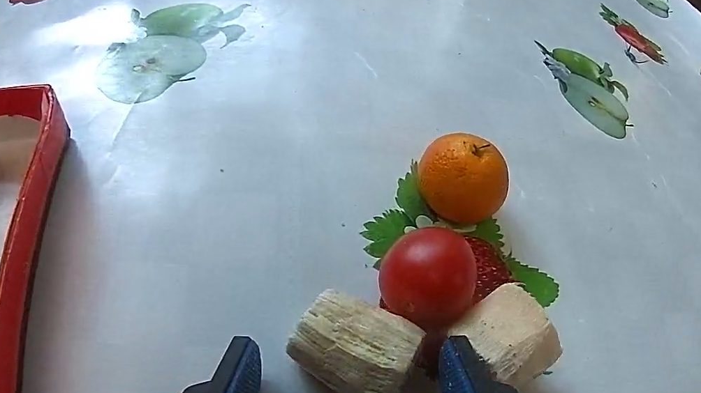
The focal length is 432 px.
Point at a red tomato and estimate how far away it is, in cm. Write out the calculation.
Location: (426, 276)
Edges: (386, 251), (475, 301)
Span in pixels = sqrt((475 - 386)^2 + (301 - 251)^2) = 102 px
Real span ≈ 3.1 cm
Depth = focal length * real span / span in pixels = 432 * 3.1 / 102 = 13.1 cm
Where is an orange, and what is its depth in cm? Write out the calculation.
Location: (462, 177)
Edges: (453, 133), (472, 225)
Span in pixels = sqrt((472 - 453)^2 + (225 - 133)^2) = 94 px
Real span ≈ 3.5 cm
Depth = focal length * real span / span in pixels = 432 * 3.5 / 94 = 16.1 cm
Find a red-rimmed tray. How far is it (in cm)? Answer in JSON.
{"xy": [19, 252], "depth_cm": 11.0}
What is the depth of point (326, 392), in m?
0.127
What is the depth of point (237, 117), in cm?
18.0
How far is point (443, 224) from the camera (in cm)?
16.7
